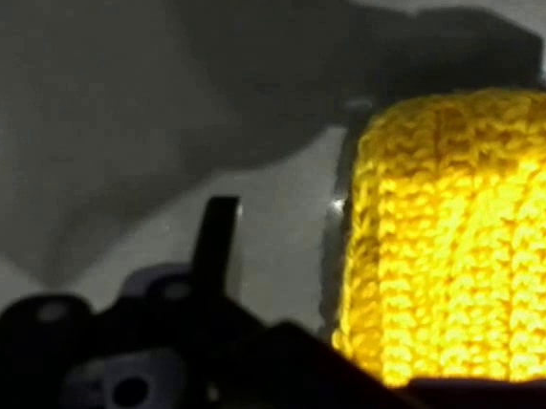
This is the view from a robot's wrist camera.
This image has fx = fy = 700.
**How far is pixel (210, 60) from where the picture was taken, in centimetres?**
Depth: 22.9 centimetres.

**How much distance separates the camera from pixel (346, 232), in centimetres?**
Roughly 24.3 centimetres.

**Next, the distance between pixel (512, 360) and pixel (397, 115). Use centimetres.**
8.4 centimetres

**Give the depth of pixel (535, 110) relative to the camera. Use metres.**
I'd say 0.202 metres.

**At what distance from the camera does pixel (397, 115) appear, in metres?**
Roughly 0.217 metres from the viewpoint.

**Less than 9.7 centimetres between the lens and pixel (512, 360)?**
no

